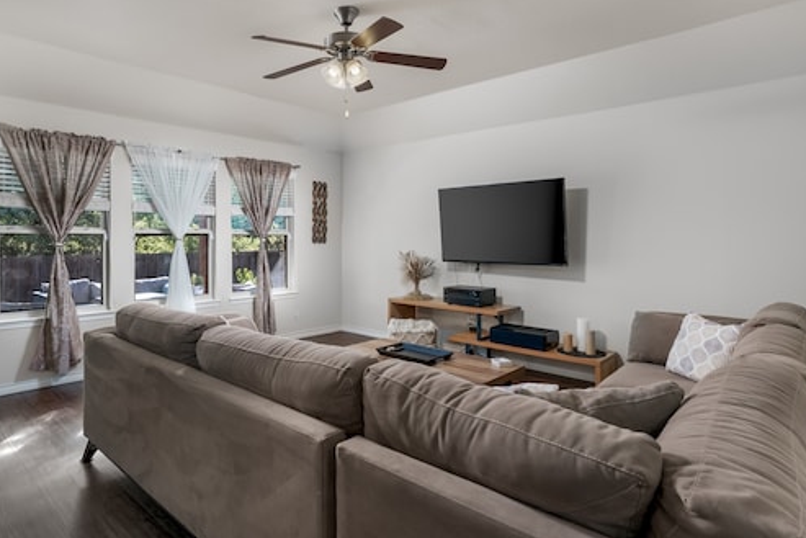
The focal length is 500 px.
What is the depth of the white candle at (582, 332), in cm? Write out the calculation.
Endpoints: (582, 317), (580, 350)
Actual size ≈ 29.4 cm
Size in pixels = √((582 − 580)² + (350 − 317)²) = 33 px
Depth = focal length × actual size / size in pixels = 500 × 29.4 / 33 = 445.5 cm
